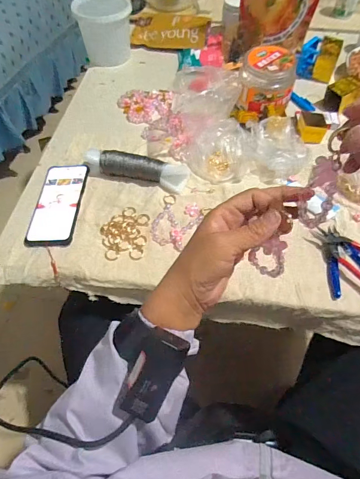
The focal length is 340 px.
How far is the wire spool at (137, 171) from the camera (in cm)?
59.3
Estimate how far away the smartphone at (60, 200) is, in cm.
55.9
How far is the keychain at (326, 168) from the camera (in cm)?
28.4
